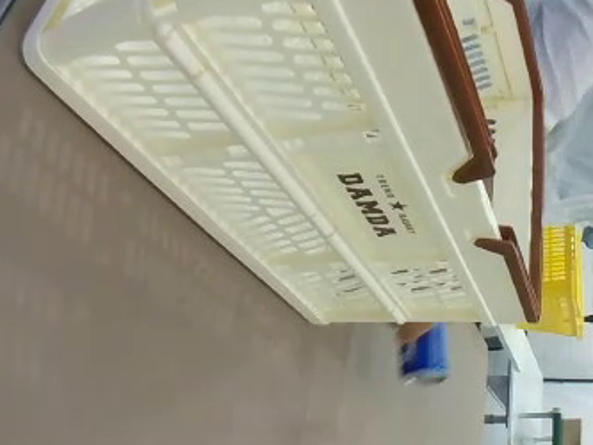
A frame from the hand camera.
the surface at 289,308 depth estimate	55.7cm
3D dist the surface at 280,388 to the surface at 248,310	8.2cm
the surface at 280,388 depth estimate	52.9cm
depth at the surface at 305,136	33.2cm
